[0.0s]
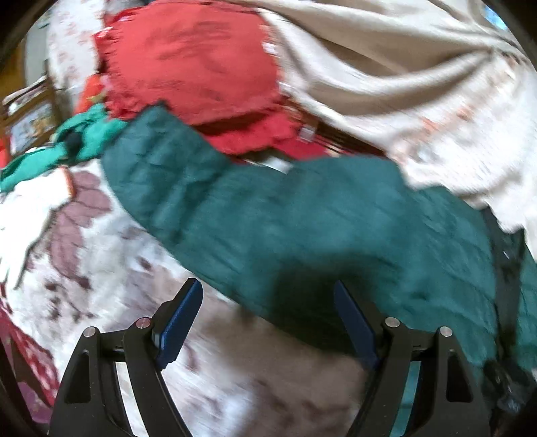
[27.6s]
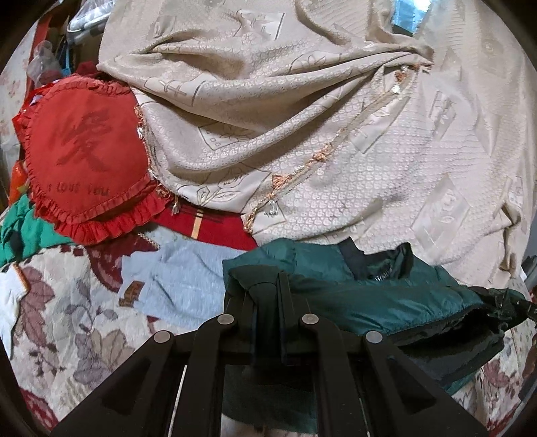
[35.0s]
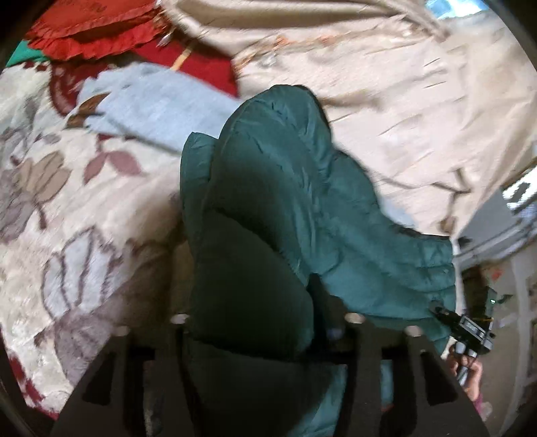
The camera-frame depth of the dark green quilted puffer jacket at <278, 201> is 12.7cm.
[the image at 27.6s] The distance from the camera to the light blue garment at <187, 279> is 29.0cm.
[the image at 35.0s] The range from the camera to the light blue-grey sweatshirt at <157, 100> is 19.5cm.
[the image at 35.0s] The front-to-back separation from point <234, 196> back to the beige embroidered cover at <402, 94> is 22.5cm.
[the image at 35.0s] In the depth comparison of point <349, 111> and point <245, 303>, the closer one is point <245, 303>.
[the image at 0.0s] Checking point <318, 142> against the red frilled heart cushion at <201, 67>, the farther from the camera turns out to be point <318, 142>.
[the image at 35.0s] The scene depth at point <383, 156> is 41.5cm.
